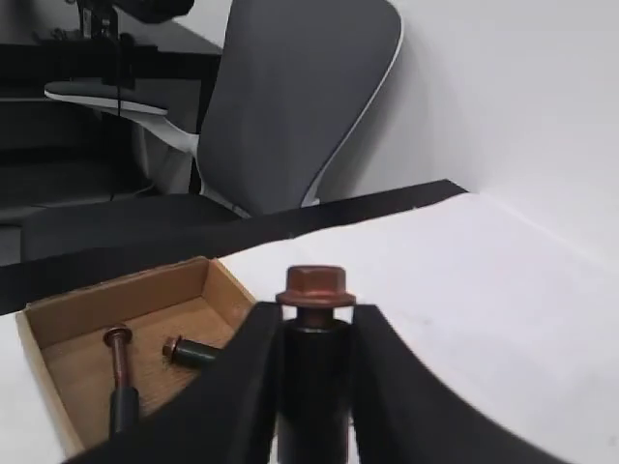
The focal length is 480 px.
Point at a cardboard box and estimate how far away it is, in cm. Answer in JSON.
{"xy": [43, 325], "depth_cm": 35.2}
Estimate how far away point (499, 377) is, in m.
0.421
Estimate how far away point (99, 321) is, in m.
0.380
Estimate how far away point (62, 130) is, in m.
2.171
